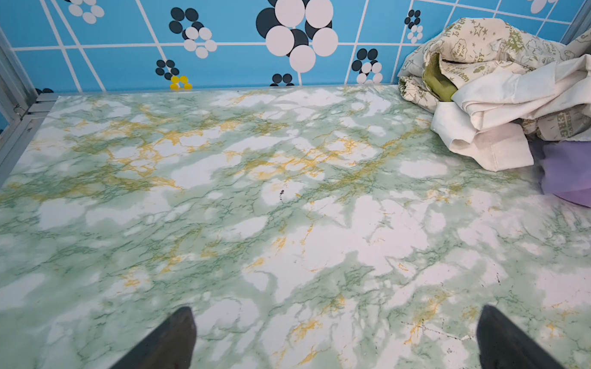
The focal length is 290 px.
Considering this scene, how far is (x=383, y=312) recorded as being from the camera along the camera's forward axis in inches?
11.96

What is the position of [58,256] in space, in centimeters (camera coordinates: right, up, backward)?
(-24.3, -6.7, -34.4)

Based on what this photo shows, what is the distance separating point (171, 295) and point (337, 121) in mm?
349

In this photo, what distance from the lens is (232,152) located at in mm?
450

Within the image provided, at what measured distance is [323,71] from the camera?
24.00 inches

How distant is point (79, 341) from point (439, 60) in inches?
25.70

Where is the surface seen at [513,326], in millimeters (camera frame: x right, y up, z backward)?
(62, -38, -77)

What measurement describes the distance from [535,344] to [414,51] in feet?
2.159

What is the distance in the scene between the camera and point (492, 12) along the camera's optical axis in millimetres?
574

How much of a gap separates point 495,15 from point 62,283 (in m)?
0.861

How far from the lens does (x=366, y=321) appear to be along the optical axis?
299 mm

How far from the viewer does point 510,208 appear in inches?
15.45

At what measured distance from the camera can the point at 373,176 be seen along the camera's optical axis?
0.427 m

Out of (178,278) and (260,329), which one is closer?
(260,329)

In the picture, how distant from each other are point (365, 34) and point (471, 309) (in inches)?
19.73

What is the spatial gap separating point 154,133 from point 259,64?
235 millimetres

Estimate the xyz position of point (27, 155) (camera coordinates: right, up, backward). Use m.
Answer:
(-0.353, 0.039, -0.435)

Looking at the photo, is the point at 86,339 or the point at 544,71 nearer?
the point at 86,339

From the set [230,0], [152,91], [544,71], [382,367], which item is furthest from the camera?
[152,91]

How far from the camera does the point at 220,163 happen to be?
0.435 metres

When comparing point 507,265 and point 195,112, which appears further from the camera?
point 195,112

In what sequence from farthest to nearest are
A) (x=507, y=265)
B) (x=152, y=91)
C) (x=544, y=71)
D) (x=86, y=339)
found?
(x=152, y=91) > (x=544, y=71) > (x=507, y=265) > (x=86, y=339)

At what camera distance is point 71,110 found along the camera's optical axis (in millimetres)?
498
